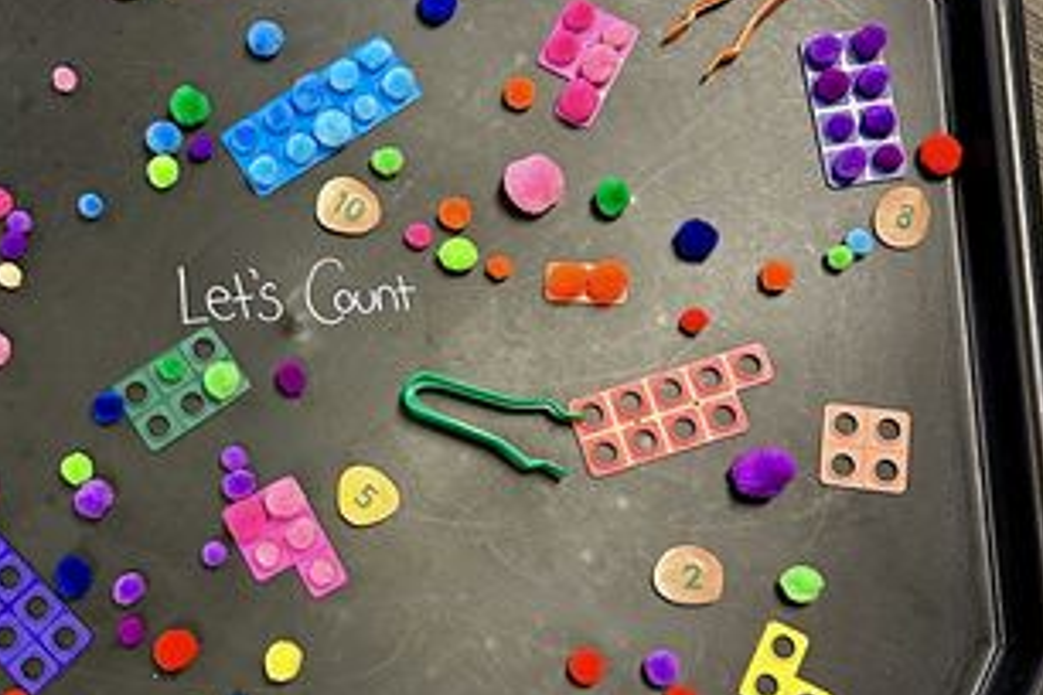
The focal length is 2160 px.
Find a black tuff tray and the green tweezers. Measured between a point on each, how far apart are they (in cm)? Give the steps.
Black tuff tray: pixel (100, 301), depth ≈ 99.2 cm
Green tweezers: pixel (485, 403), depth ≈ 98.5 cm
Difference across the image ≈ 18.2 cm
Depth difference = 99.2 - 98.5 = 0.7 cm
Distance = sqrt(difference across the image^2 + depth difference^2) = sqrt(18.2^2 + 0.7^2) = 18.2 cm
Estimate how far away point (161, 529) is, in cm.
97.8
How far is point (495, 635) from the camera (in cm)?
97.4
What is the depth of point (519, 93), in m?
0.996
